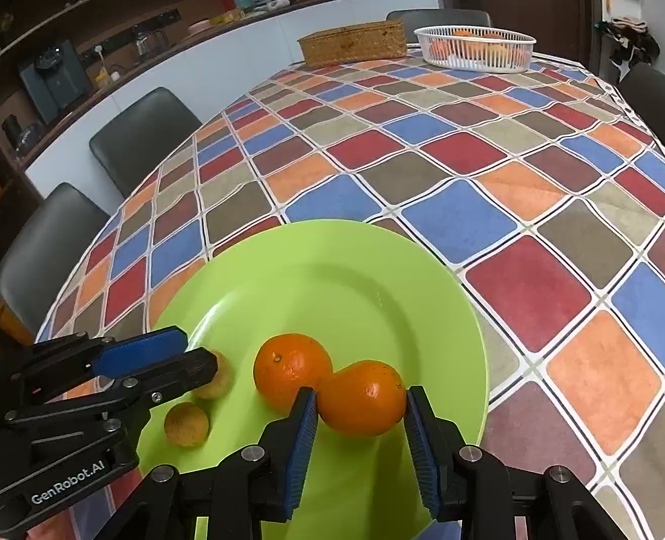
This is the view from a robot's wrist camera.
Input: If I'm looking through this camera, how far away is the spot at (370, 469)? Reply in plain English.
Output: The camera is 119mm from the spot at (370, 469).
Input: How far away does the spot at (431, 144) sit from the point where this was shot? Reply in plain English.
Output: 294mm or so.
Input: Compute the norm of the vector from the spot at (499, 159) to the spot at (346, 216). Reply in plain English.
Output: 162mm
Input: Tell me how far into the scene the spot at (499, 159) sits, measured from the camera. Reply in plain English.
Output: 256mm.
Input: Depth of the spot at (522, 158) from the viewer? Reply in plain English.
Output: 250mm from the camera.
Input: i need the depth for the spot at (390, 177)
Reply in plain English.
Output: Estimated at 269mm.
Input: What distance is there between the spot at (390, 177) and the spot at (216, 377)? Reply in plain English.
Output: My estimate is 215mm.
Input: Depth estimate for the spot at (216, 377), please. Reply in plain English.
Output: About 161mm.
